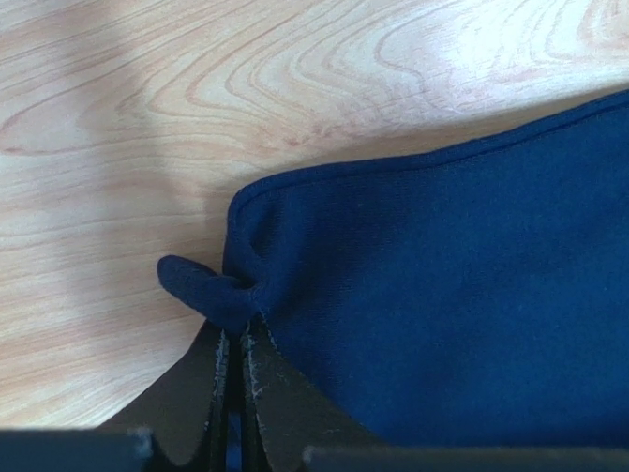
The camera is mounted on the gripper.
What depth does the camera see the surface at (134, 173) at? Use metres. 0.135 m
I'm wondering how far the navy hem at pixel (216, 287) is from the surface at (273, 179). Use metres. 0.028 m
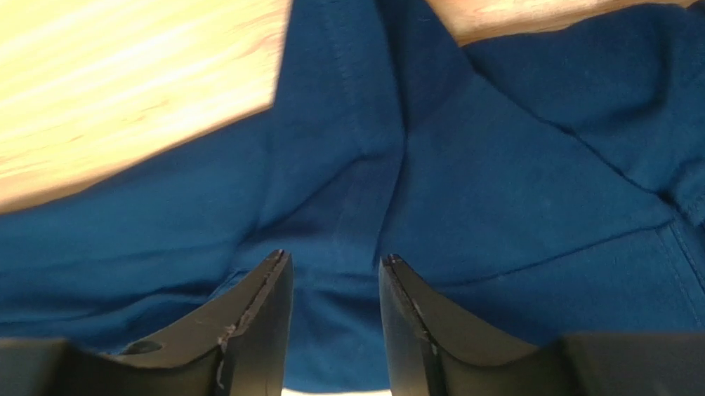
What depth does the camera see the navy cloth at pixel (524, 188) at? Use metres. 0.192 m
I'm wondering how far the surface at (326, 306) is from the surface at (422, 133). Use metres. 0.107 m
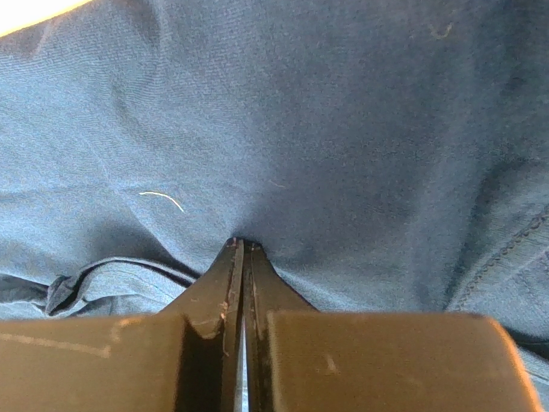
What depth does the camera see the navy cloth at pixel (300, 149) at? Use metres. 0.114 m
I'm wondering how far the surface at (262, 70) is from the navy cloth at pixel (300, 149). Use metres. 0.026 m
